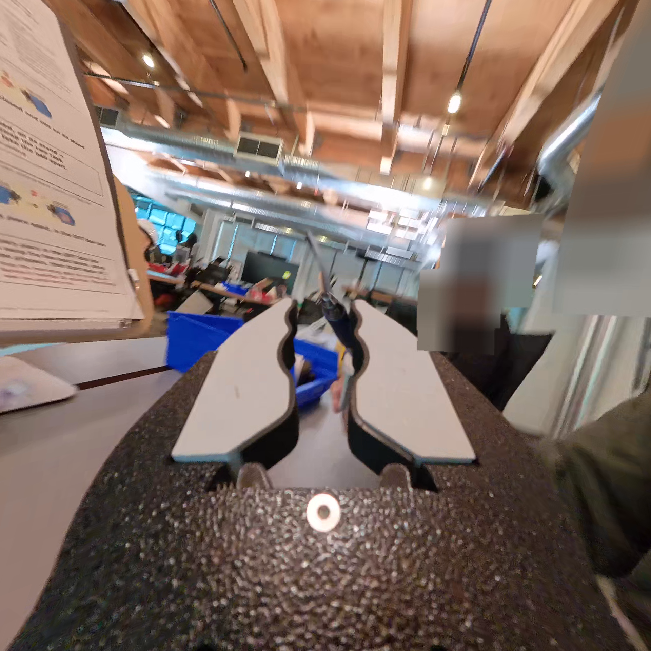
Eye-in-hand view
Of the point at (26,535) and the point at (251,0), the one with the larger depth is the point at (251,0).
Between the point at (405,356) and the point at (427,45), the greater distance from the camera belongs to the point at (427,45).
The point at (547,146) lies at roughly 230.7cm from the camera.
